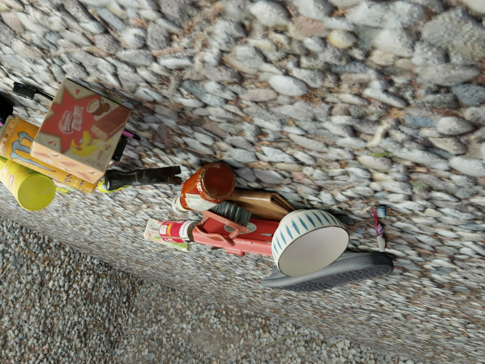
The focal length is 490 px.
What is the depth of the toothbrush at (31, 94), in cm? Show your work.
Edges: (13, 87), (137, 135)
Physical size across the line of sight ≈ 18.8 cm
Size in the image = √((137 - 13)² + (135 - 87)²) = 133 px
Depth = focal length · physical size / size in the image = 490 · 18.8 / 133 = 69.3 cm
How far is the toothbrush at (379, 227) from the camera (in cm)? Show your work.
Edges: (378, 206), (382, 252)
Physical size across the line of sight ≈ 6.7 cm
Size in the image = √((382 - 378)² + (252 - 206)²) = 46 px
Depth = focal length · physical size / size in the image = 490 · 6.7 / 46 = 71.4 cm
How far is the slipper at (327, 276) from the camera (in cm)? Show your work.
Edges: (262, 286), (391, 259)
Physical size across the line of sight ≈ 25.0 cm
Size in the image = √((391 - 262)² + (286 - 259)²) = 132 px
Depth = focal length · physical size / size in the image = 490 · 25.0 / 132 = 92.8 cm
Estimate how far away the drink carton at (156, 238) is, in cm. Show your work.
Edges: (144, 229), (188, 244)
Physical size across the line of sight ≈ 11.9 cm
Size in the image = √((188 - 144)² + (244 - 229)²) = 46 px
Depth = focal length · physical size / size in the image = 490 · 11.9 / 46 = 126.8 cm
